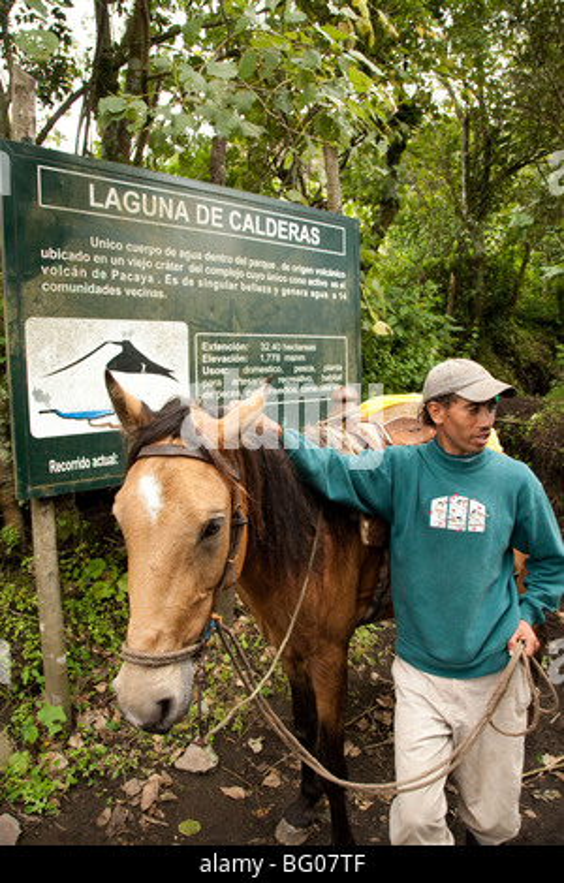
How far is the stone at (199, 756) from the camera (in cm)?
340.4
